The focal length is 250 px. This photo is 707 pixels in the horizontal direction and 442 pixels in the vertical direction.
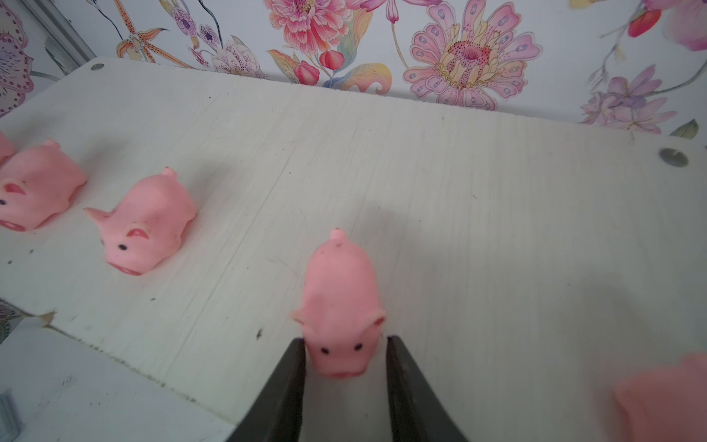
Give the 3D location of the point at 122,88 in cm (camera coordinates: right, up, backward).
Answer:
(-20.1, 10.3, -22.2)

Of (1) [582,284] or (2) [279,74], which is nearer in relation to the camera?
(1) [582,284]

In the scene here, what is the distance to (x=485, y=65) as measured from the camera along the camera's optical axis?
308mm

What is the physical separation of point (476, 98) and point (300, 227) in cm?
33.2

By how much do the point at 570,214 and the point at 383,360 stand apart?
0.117 metres

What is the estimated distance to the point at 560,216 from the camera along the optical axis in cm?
12.6

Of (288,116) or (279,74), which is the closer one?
(288,116)

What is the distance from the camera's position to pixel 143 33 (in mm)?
430

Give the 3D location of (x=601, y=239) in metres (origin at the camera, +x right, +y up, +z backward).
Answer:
(0.123, -0.013, -0.118)

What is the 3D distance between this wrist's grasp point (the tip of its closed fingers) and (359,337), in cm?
2.2

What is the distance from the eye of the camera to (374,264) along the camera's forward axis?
0.119m

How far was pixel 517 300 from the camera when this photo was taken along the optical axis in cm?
10.6

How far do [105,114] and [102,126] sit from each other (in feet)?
0.049

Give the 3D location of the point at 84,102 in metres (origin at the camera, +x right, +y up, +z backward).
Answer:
(-0.225, 0.088, -0.213)

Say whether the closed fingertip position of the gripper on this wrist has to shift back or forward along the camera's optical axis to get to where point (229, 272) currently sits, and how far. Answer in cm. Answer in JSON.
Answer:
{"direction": "forward", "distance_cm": 2.7}

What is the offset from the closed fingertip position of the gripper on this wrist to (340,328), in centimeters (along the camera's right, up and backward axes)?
(-0.2, 1.6, 1.6)

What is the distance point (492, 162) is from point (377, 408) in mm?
135

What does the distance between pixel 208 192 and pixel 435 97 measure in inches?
13.15

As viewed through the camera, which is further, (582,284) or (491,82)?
(491,82)

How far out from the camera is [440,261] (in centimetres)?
11.8

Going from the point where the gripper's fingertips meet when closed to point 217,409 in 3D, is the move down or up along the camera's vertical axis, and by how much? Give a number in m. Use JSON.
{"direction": "down", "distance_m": 0.019}

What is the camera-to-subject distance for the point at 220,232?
0.442ft

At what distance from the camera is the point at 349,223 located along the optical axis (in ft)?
0.436

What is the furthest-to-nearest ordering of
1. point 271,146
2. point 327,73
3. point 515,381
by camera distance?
point 327,73 > point 271,146 > point 515,381

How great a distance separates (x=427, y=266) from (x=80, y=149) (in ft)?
0.816

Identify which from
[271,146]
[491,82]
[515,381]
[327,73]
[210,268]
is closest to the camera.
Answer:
[515,381]

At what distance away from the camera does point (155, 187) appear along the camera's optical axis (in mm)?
121
